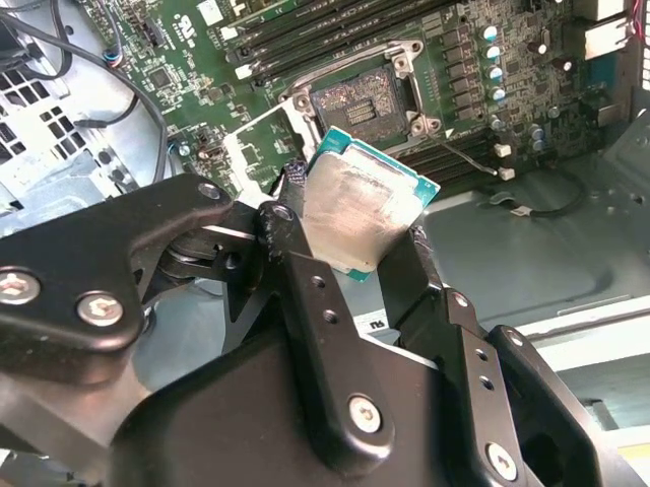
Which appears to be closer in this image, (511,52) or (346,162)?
(346,162)

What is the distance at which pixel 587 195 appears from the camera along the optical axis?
266 millimetres

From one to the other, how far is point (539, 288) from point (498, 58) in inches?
5.99

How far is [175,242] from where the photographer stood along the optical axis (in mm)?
98

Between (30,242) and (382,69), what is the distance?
24.9 centimetres

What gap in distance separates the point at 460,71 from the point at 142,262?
25.3 centimetres

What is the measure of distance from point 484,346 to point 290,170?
3.17 inches

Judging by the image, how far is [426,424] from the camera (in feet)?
0.245

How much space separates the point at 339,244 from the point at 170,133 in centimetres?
20.6

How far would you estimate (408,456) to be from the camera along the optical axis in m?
0.067

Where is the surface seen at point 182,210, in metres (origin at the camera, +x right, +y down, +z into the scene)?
(-0.032, -0.007, 0.092)

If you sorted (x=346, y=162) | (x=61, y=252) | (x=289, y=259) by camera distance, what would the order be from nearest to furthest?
(x=61, y=252) < (x=289, y=259) < (x=346, y=162)

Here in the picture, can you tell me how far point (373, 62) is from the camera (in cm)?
26.6

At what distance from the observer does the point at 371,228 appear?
5.84 inches

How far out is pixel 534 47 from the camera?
10.04 inches

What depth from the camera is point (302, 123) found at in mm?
282

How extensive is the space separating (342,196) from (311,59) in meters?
0.163

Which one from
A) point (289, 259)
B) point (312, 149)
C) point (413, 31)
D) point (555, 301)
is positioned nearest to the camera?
point (289, 259)

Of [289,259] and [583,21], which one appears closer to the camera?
[289,259]

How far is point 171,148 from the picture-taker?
0.992 feet

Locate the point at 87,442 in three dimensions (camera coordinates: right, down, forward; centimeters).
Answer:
(-3.2, 2.7, 5.4)

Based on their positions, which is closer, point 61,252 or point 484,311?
point 61,252

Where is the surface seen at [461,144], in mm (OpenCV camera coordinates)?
(103, -72, 298)
